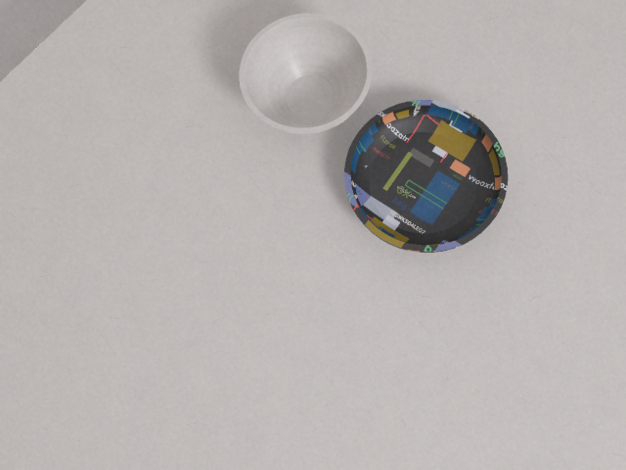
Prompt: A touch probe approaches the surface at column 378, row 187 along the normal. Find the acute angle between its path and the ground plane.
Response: Around 90 deg

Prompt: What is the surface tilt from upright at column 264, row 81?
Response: Around 38 deg

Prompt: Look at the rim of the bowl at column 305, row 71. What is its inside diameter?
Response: Around 8.5 cm

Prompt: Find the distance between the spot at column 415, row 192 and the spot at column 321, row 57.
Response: Around 12.2 cm

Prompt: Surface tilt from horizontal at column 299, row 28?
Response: Around 63 deg

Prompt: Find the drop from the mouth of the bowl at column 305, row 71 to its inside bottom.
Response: Around 3.6 cm

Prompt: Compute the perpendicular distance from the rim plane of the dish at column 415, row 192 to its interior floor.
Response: Around 1.7 cm

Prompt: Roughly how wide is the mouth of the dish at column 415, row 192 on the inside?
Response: Around 10.2 cm

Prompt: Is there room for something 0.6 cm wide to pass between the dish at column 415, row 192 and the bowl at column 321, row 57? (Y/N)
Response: Y

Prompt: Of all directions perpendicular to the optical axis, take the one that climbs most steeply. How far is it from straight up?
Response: Around 74 deg

